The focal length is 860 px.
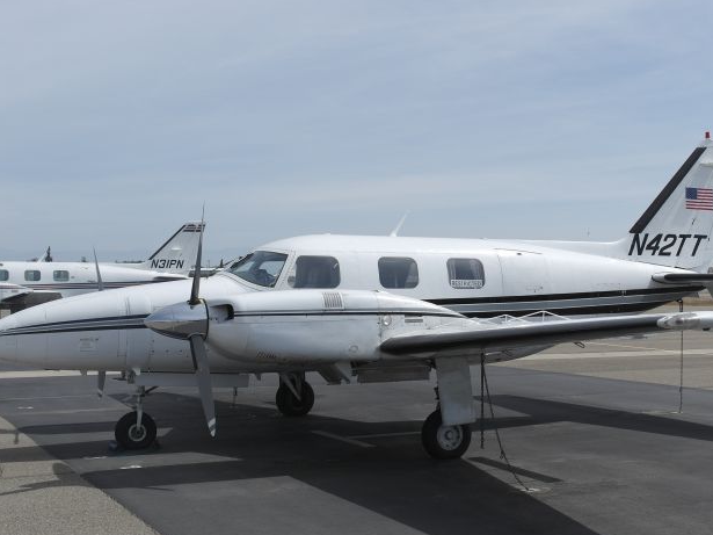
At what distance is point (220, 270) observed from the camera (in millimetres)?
11892

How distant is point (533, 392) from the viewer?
16.8m

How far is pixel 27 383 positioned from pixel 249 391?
460cm

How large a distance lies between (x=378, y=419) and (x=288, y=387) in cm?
153

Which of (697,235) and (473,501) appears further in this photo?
(697,235)

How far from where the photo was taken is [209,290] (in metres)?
11.1

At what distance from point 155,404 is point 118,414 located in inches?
51.9

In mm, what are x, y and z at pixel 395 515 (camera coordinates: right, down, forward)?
(376, 2354, 8071)

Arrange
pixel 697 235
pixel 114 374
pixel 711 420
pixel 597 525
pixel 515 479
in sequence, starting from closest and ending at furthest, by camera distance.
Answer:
1. pixel 597 525
2. pixel 515 479
3. pixel 711 420
4. pixel 697 235
5. pixel 114 374

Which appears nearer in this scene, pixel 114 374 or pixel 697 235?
pixel 697 235

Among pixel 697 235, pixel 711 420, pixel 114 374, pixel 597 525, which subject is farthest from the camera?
pixel 114 374

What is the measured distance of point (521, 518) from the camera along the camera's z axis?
26.1 ft

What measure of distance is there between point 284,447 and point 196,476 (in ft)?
6.43

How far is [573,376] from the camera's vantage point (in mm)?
19567

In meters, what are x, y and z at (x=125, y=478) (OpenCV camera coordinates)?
(-2.50, 2.30, 9.52)

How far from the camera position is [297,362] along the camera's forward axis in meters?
10.2

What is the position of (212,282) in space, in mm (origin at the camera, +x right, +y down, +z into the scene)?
(-1880, 203, 11446)

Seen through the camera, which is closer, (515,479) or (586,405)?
(515,479)

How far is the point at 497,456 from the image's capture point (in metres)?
10.9

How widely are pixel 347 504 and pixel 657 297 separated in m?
8.09

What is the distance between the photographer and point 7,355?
34.7 feet

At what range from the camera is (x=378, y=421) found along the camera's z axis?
13.5 m

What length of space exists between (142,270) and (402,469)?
25.9 meters
